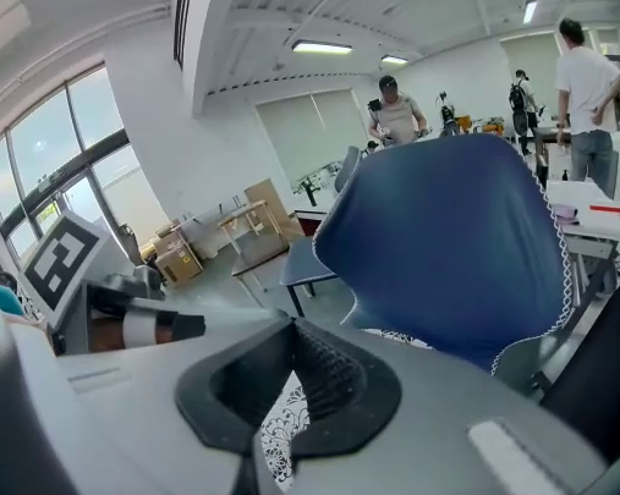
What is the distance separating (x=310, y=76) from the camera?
3.297m

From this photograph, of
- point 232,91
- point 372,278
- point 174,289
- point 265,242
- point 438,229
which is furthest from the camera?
point 232,91

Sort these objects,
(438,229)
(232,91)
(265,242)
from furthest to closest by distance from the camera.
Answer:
1. (232,91)
2. (265,242)
3. (438,229)

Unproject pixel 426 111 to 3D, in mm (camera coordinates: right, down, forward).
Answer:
(3051, -3357, 3605)

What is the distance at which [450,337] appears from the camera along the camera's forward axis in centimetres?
29.0

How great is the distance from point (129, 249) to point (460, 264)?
3109 mm

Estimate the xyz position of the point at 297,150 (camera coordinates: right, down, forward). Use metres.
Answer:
(-0.242, -2.078, 3.648)

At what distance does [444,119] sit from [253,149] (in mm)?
4284

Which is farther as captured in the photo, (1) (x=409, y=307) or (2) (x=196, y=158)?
(2) (x=196, y=158)

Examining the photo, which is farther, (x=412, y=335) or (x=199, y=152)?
(x=199, y=152)

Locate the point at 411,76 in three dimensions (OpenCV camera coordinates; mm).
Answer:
(2680, -4202, 3240)

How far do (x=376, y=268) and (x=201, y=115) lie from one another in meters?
3.687

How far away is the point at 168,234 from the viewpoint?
7.614 feet

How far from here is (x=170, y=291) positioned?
2184 mm

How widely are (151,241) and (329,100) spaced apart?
5.038 metres

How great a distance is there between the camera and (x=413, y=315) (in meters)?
0.348

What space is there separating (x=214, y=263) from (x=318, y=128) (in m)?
3.676

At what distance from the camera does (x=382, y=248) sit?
346 millimetres

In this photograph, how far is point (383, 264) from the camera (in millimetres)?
358

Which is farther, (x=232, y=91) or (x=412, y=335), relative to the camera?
(x=232, y=91)

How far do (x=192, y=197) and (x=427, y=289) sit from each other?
3.376m

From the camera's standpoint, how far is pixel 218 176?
9.381 ft

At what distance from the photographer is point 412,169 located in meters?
0.261
